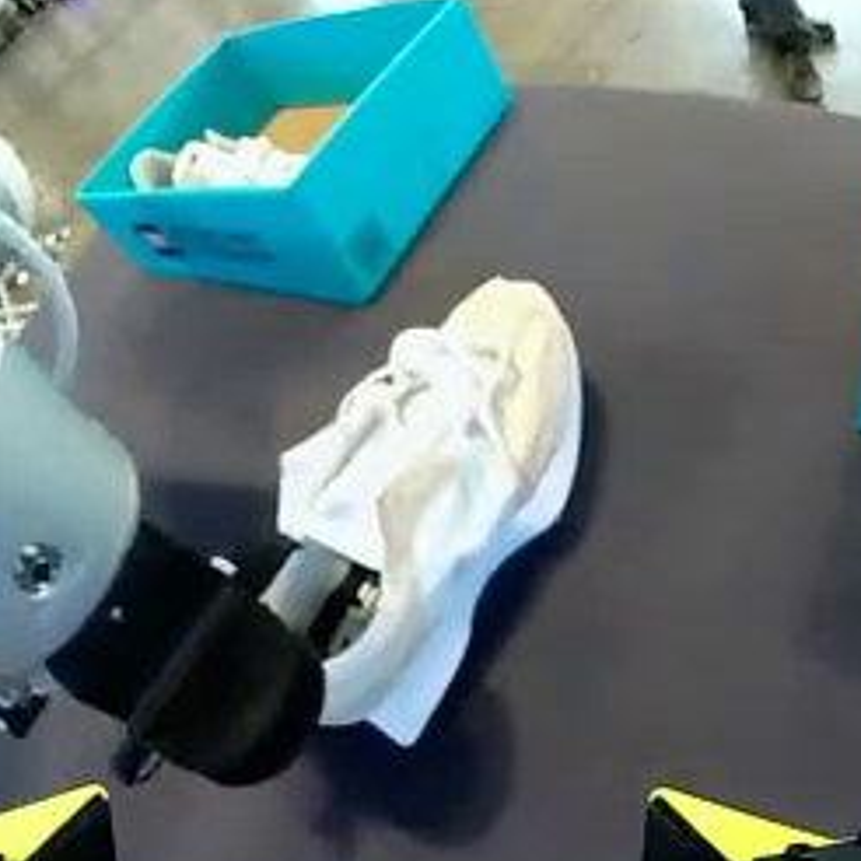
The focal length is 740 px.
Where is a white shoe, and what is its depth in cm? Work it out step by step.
Position in the image: (442, 456)
Edge pixels: (317, 433), (509, 554)
Span in the image = sqrt((509 - 317)^2 + (554 - 433)^2) = 227 px
True span: about 13.1 cm
Depth = focal length * true span / span in the image = 740 * 13.1 / 227 = 42.7 cm
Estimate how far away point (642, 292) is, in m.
0.499
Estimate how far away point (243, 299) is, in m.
0.706
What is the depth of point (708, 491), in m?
0.417
